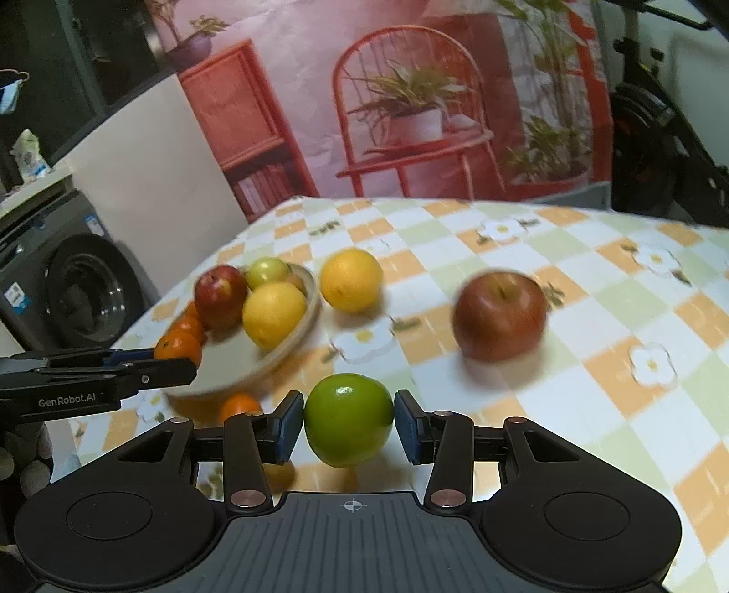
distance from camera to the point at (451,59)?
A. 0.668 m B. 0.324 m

A.

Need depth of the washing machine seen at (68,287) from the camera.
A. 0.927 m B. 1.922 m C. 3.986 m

A.

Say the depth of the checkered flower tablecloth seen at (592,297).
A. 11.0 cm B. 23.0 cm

B.

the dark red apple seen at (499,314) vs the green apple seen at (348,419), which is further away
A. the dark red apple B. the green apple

A.

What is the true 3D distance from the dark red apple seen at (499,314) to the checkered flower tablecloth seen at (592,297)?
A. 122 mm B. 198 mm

A.

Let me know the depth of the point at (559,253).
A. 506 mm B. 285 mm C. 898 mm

B.

